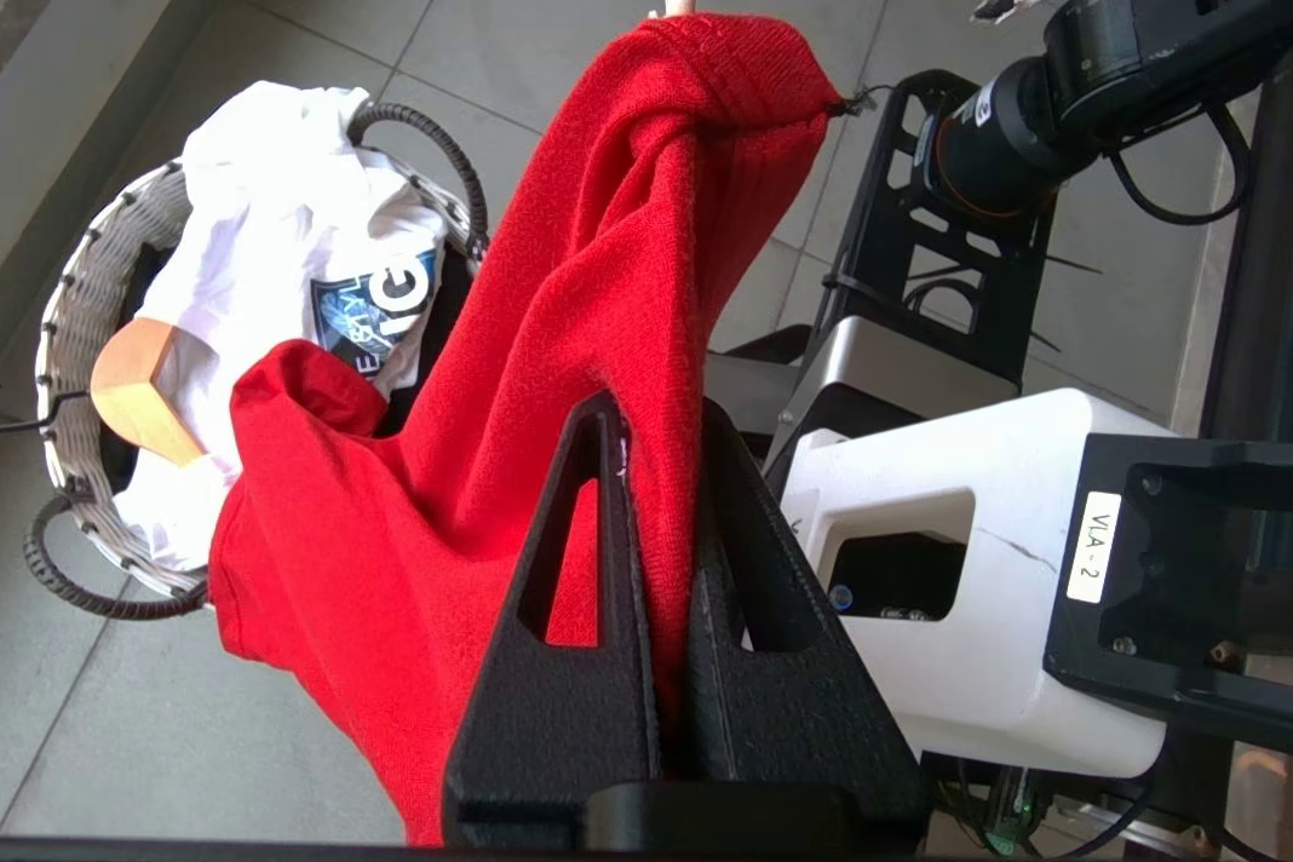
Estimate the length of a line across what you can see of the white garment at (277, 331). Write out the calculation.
True size ≈ 21.3 cm
Edge pixels: (143, 302), (416, 362)
Apparent size = √((416 - 143)² + (362 - 302)²) = 280 px
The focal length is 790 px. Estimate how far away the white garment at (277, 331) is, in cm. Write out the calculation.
Depth = focal length · true size / apparent size = 790 · 21.3 / 280 = 60.1 cm
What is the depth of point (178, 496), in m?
0.595
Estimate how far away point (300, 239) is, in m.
0.623
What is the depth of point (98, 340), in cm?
63.0
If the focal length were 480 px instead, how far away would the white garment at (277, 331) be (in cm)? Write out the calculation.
Depth = focal length · true size / apparent size = 480 · 21.3 / 280 = 36.5 cm
